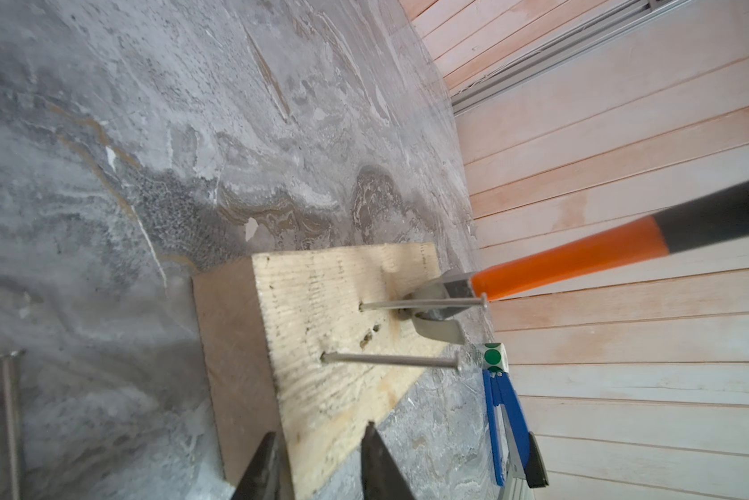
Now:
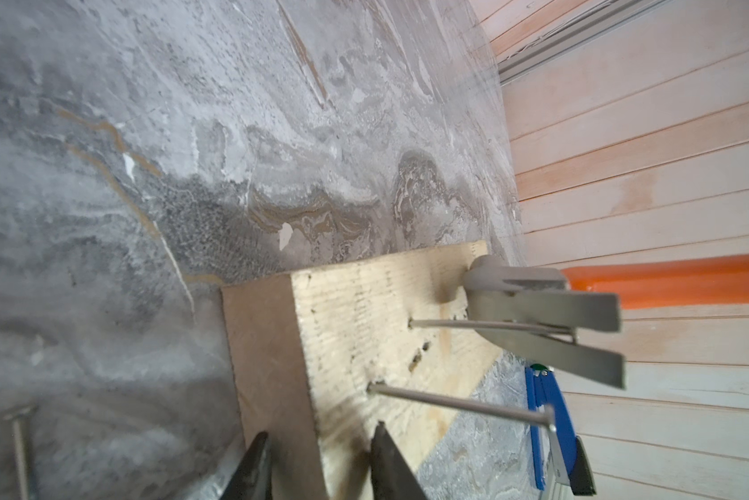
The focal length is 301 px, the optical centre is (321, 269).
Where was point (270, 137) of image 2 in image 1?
[238, 143]
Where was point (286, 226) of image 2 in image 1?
[252, 221]
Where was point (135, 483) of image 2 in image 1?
[108, 432]
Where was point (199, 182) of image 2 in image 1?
[173, 176]
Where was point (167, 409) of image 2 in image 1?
[140, 370]
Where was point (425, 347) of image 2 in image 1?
[376, 329]
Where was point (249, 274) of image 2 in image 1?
[217, 259]
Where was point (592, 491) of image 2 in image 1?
[544, 482]
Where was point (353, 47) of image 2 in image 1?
[314, 73]
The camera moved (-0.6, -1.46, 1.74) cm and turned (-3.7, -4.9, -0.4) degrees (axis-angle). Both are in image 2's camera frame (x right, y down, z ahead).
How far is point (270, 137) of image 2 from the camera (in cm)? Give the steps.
In image 1: (238, 143)
Lens distortion: small, but non-square pixels can throw off triangulation
Estimated depth ≈ 13.2 cm
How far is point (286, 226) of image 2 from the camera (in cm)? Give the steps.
In image 1: (252, 221)
Lens distortion: small
Without the rotation = (252, 221) rotated by (3.7, 4.9, 0.4) degrees = (278, 201)
Shift in y = 201 - 226 = -25 px
Pixels from centre = 201 - 269 = -68 px
Depth = (focal length × move down - pixels from centre × move ahead) / shift = (301 × (-1.46) - (-68) × 1.74) / (-25) = (-439.46 - (-118.32)) / (-25) = -321.14 / (-25) = 12.8 cm
